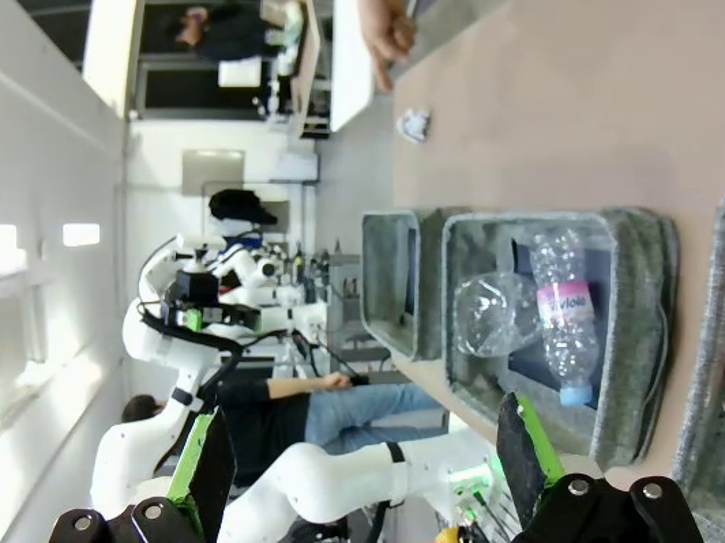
est. distance the spot at pixel <619, 211> to the spot at pixel <658, 391> (meters) = 0.157
the spot at pixel <134, 176> depth value (meters) = 5.394
the spot at pixel <429, 212>/the spot at pixel <612, 381> closer to camera = spot at pixel <612, 381>
viewer distance to the spot at pixel <658, 391> (meters) = 0.357
the spot at pixel <59, 490>–the spot at pixel <134, 176> distance (meters) = 3.768
the spot at pixel <619, 211> distance from viewpoint (meters) = 0.389
the spot at pixel <724, 351> observed depth (meters) = 0.255
camera range to the spot at pixel <59, 490> (meters) = 2.815
